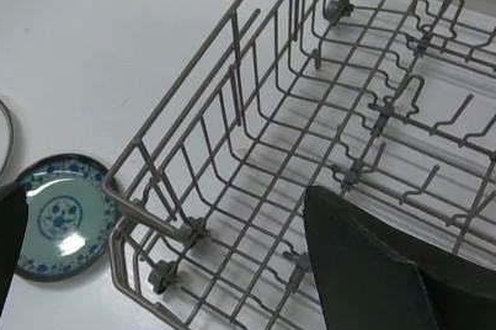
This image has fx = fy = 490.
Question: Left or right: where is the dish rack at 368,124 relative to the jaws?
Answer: Right

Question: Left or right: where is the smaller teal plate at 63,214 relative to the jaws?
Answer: Left

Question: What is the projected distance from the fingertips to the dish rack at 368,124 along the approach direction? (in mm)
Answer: 254 millimetres

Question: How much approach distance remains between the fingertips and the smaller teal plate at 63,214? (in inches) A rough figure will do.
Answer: 8 inches

